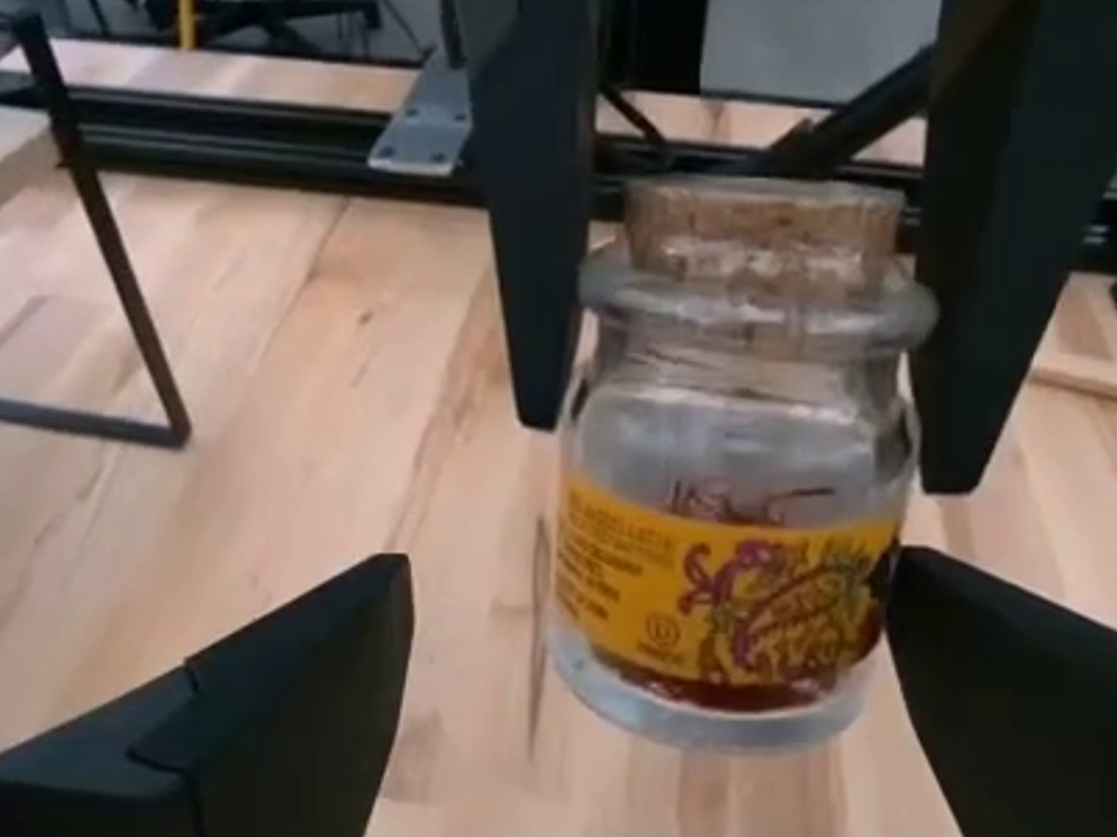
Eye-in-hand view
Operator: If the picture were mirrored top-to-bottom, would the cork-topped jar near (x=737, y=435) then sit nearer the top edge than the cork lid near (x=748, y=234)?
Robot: Yes
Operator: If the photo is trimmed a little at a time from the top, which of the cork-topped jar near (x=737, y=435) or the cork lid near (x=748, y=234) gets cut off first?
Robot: The cork lid
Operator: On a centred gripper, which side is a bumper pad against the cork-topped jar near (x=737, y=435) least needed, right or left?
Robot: Left
